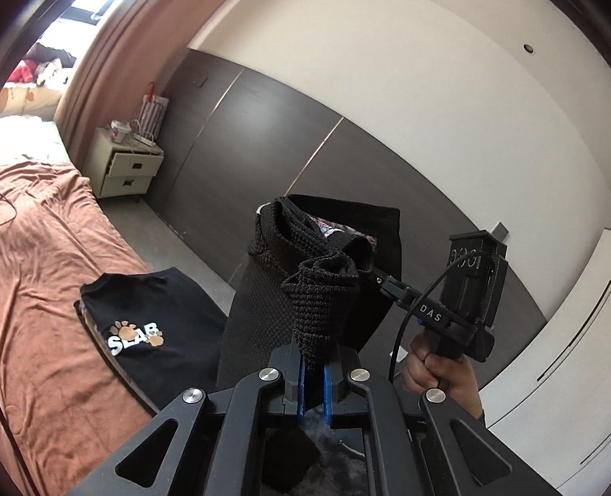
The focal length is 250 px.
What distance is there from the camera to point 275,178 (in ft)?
4.10

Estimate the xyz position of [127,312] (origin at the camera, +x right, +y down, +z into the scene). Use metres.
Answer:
(-0.338, 0.116, 0.365)

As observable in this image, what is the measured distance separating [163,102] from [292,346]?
1.81 metres

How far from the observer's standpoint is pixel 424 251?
3.713 ft

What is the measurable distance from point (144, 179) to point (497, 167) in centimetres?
211.2

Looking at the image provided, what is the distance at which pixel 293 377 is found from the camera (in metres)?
0.08

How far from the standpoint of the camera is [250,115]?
4.000 feet

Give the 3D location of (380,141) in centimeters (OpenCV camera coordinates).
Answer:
(36.6, -52.7, 109.2)

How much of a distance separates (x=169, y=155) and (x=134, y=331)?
1430mm

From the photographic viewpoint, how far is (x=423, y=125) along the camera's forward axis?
3.351 ft

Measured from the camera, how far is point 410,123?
3.403 feet

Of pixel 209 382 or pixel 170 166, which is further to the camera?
pixel 170 166

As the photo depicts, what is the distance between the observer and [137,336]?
343 millimetres

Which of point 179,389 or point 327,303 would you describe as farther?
point 179,389

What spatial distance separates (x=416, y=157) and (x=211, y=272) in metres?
1.33

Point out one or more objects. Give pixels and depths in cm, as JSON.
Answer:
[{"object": "dark wardrobe wall", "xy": [269, 144], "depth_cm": 122.5}, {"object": "folded black T-shirt", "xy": [149, 336], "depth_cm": 35.8}, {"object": "black knit garment", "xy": [310, 288], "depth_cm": 9.5}, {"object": "white nightstand", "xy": [125, 169], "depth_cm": 112.1}]

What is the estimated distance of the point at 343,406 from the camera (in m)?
0.07

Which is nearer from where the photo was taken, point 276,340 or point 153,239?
point 276,340
